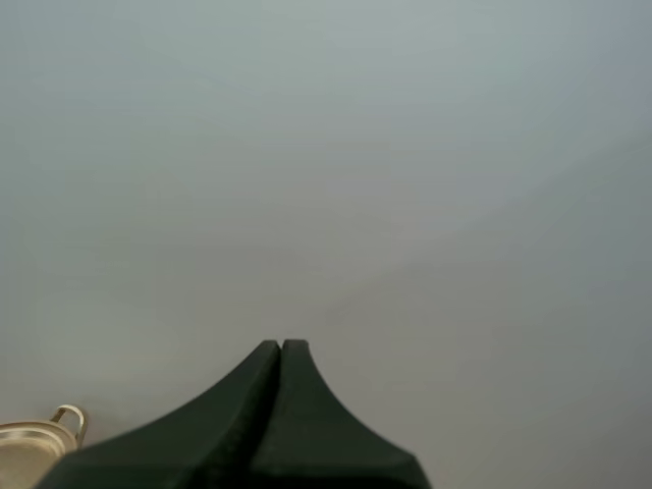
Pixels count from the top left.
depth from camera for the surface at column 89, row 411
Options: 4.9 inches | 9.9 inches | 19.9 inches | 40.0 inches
19.9 inches
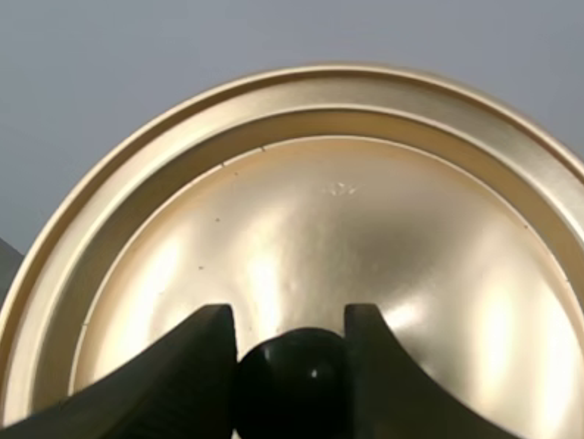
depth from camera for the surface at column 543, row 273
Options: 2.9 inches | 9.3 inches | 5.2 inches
5.2 inches
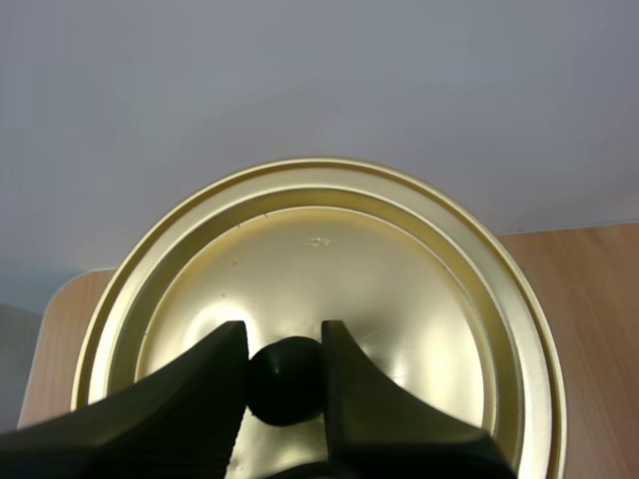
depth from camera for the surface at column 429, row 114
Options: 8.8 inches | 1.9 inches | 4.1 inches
8.8 inches
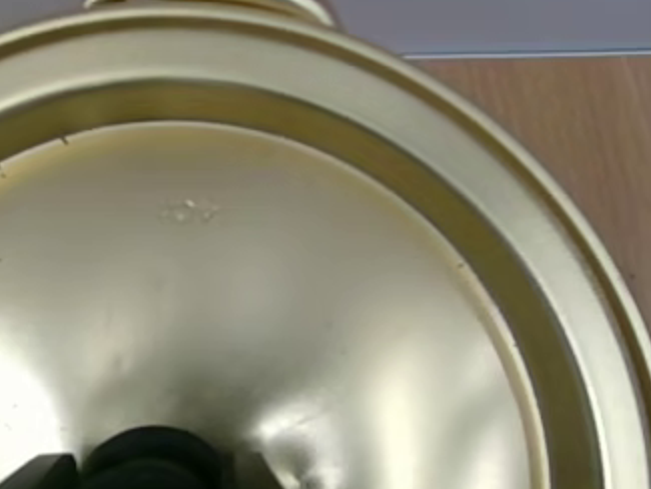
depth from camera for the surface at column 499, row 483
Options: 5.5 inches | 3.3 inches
5.5 inches
